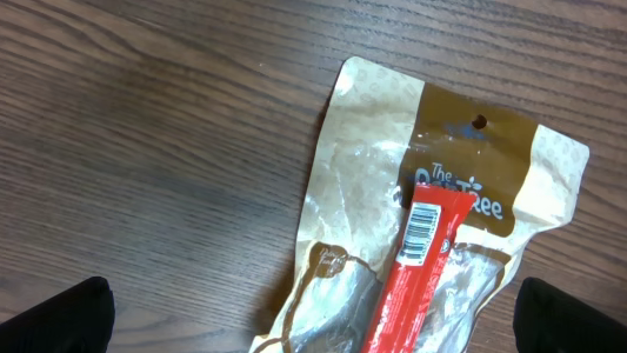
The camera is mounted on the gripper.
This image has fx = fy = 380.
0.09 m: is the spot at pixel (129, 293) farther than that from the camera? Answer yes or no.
Yes.
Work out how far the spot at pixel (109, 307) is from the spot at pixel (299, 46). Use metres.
About 0.142 m.
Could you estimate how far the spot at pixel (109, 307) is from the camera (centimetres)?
About 9.5 cm.
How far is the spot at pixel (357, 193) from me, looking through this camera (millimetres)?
About 208 mm.
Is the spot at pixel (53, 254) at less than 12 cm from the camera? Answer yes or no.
No.
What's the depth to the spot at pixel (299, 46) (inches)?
About 7.4 in.
